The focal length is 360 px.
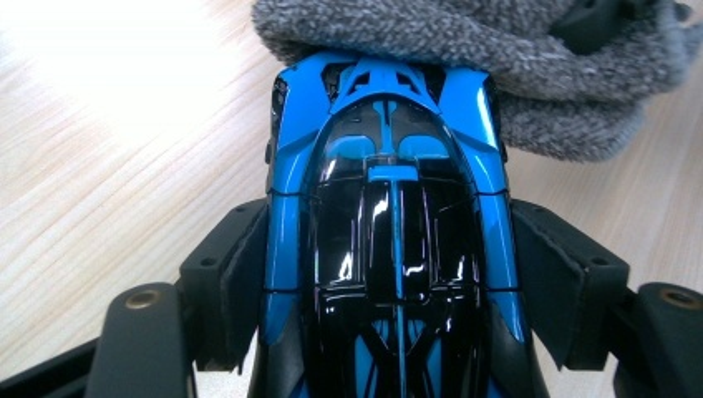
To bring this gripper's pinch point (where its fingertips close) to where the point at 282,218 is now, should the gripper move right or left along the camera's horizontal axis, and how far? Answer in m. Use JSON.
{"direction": "left", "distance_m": 0.025}

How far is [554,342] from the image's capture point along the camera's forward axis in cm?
6.9

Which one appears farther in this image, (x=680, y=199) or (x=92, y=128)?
(x=92, y=128)

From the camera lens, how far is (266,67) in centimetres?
25.2

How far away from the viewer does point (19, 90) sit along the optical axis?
0.797ft

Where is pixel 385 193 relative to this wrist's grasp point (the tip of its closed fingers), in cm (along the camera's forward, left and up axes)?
(-4.1, 0.3, 0.9)

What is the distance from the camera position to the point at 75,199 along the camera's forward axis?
0.201 meters

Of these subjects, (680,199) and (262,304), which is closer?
(262,304)

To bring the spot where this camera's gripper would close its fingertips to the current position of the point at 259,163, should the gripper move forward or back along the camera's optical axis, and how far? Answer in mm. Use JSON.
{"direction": "forward", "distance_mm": 98}

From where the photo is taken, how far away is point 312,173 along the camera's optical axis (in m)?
0.085

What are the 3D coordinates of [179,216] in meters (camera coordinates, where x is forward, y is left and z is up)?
(0.195, 0.093, -0.009)

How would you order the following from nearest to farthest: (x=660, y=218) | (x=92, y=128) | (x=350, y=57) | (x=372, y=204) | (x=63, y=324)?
(x=372, y=204)
(x=350, y=57)
(x=63, y=324)
(x=660, y=218)
(x=92, y=128)

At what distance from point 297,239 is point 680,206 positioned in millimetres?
222

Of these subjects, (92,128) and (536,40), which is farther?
(92,128)

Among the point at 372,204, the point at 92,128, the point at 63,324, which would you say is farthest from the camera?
the point at 92,128

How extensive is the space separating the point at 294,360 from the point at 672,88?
0.453 feet

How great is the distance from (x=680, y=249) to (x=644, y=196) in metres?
0.032

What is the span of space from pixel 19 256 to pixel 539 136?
0.824 ft

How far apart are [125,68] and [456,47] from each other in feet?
0.819

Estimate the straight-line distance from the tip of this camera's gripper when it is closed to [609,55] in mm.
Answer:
91

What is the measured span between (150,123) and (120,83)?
0.156 ft

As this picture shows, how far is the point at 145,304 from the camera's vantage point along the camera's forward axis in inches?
2.39

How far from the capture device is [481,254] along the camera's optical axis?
0.251 feet

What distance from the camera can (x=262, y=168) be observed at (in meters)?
0.209

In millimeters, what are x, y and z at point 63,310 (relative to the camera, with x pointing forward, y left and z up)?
(170, 138, -53)

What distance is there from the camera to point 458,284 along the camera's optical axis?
7.1 centimetres

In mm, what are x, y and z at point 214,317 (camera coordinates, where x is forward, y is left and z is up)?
(63, 24, -21)
